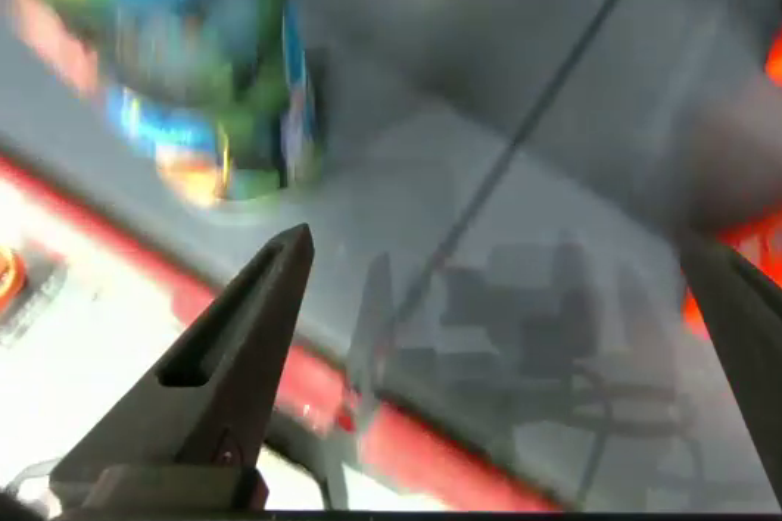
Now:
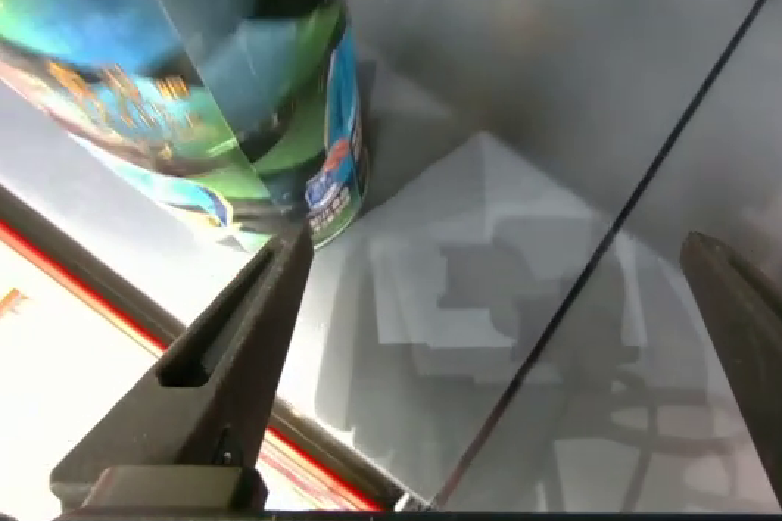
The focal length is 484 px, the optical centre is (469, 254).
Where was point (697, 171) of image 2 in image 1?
[581, 101]
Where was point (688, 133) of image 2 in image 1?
[573, 70]
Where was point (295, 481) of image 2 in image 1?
hidden
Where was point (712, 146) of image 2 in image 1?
[593, 80]
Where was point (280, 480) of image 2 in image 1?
hidden
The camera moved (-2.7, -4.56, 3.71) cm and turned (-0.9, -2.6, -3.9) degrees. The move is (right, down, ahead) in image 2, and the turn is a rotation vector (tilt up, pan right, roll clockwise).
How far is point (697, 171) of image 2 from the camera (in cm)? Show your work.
Same point in image 1: (581, 101)
Lens distortion: small
With the camera's turn undone = (581, 101) rotated by (0.9, 2.6, 3.9) degrees = (616, 100)
Parallax in x = 616 − 697 = -81 px
Pixels from centre = 616 − 469 = 147 px
Depth = (focal length × move right − pixels from centre × move ahead) ÷ parallax = (484 × (-2.7) − 147 × 3.71) ÷ (-81) = (-1306.8 − 545.37) ÷ (-81) = -1852.17 ÷ (-81) = 22.9 cm
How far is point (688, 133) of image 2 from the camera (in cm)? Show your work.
Same point in image 1: (573, 70)
Lens distortion: small
With the camera's turn undone = (573, 70) rotated by (0.9, 2.6, 3.9) degrees = (610, 67)
Parallax in x = 610 − 688 = -78 px
Pixels from centre = 610 − 469 = 141 px
Depth = (focal length × move right − pixels from centre × move ahead) ÷ parallax = (484 × (-2.7) − 141 × 3.71) ÷ (-78) = (-1306.8 − 523.11) ÷ (-78) = -1829.91 ÷ (-78) = 23.5 cm
